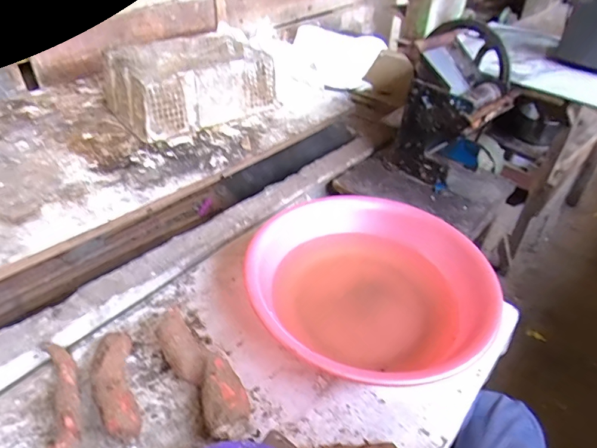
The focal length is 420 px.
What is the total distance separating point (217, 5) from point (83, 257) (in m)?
1.173

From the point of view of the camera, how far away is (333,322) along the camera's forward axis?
0.730 metres

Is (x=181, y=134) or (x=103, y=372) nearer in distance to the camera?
(x=103, y=372)

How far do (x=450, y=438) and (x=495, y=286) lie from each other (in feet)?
0.821

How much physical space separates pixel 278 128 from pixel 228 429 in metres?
0.904

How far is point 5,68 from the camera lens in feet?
4.280

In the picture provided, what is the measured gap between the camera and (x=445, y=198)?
1.063m

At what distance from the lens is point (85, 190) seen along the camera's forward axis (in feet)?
3.181

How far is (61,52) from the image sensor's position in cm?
139.0

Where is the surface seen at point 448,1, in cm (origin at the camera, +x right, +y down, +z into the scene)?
(61.4, -90.9, 172.3)

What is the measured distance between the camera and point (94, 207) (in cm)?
91.7

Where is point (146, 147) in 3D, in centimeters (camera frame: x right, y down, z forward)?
(-40.8, -20.4, 113.1)

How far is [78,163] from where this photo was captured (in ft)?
3.459

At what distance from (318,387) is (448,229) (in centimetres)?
38.2

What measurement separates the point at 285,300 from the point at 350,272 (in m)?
0.140

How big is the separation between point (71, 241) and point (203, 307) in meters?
0.312

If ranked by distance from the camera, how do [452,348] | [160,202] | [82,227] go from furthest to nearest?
[160,202] → [82,227] → [452,348]

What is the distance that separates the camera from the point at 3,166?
102.6cm

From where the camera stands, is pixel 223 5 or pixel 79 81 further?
pixel 223 5

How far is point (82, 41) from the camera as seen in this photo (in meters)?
1.434

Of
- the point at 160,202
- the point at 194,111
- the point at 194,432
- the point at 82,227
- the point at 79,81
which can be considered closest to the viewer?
the point at 194,432

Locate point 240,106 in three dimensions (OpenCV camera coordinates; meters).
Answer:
(-0.178, -0.358, 1.287)

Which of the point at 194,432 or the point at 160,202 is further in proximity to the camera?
the point at 160,202
